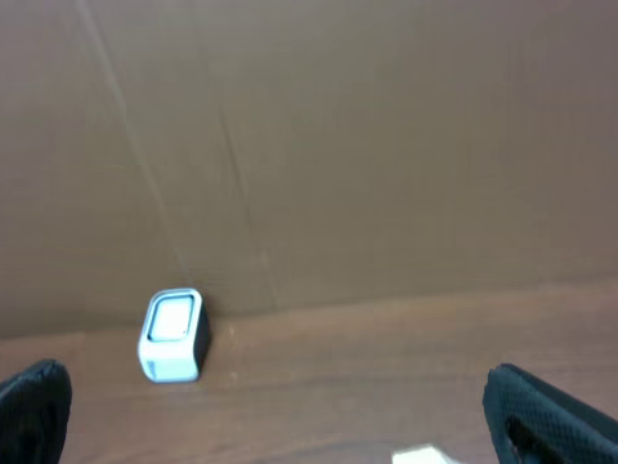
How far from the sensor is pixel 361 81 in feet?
1.765

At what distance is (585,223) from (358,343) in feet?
1.228

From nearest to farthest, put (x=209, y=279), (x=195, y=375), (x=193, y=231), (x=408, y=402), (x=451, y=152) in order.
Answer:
(x=408, y=402) → (x=451, y=152) → (x=195, y=375) → (x=193, y=231) → (x=209, y=279)

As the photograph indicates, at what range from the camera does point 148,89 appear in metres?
0.558

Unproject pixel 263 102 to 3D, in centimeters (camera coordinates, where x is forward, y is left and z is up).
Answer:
(55.9, 6.2, 17.4)

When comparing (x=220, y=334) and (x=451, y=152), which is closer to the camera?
(x=451, y=152)

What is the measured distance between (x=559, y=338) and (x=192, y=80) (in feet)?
1.993

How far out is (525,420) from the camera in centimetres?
8.4

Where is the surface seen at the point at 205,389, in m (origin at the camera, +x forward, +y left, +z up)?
(0.617, 0.156, -0.236)

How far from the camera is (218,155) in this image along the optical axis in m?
0.603

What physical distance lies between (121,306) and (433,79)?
0.658m

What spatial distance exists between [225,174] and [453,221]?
347 millimetres

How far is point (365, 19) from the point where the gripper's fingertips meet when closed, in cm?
50.1

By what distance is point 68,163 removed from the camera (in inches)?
24.62

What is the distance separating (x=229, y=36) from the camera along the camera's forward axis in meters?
0.517

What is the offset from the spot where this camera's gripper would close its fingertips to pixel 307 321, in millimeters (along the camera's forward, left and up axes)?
(612, -1, -116)

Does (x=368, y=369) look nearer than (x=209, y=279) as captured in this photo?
Yes

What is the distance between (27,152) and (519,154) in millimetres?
722

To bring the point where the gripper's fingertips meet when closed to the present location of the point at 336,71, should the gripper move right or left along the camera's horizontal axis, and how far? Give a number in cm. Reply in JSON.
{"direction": "right", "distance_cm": 4.0}

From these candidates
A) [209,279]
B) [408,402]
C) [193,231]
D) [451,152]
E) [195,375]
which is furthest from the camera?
[209,279]

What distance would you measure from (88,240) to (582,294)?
0.798m

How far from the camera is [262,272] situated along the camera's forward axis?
2.328 feet

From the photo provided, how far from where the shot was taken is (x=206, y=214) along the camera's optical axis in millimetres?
657

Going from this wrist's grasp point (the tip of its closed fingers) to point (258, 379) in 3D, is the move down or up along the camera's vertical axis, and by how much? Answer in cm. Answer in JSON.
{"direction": "down", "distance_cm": 18.4}

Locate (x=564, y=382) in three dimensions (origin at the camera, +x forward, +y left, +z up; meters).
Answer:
(0.526, -0.313, -0.184)

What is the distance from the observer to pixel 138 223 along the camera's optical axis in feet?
2.214
